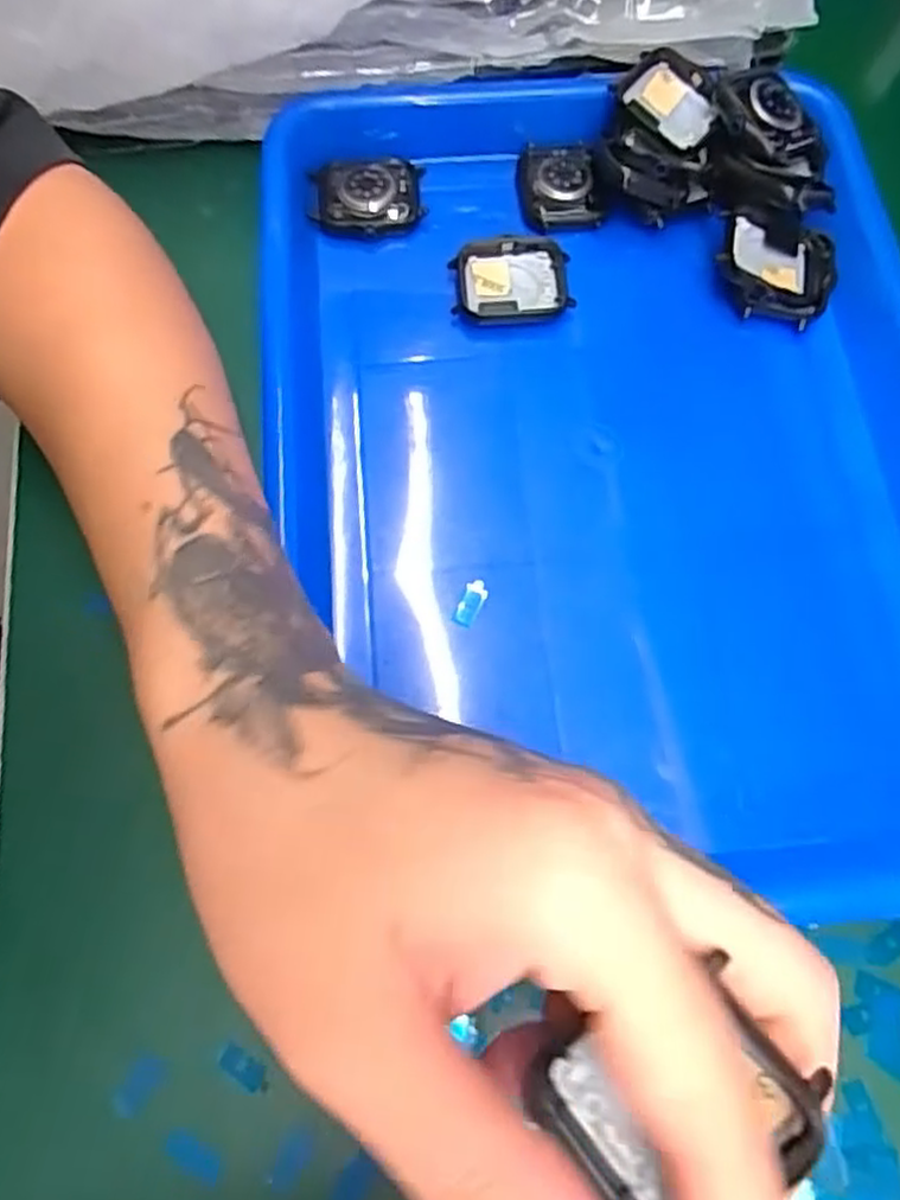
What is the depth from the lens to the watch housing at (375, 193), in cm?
36.4
